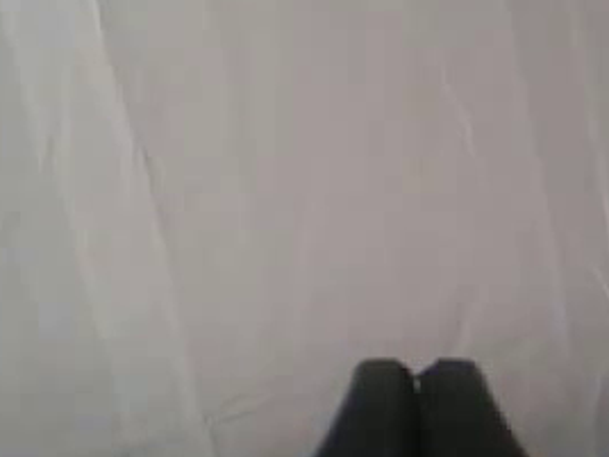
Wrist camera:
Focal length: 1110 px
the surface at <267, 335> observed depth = 804 mm
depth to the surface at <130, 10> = 746 mm
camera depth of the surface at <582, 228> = 757 mm
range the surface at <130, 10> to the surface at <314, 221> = 188 mm
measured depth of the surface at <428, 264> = 775 mm
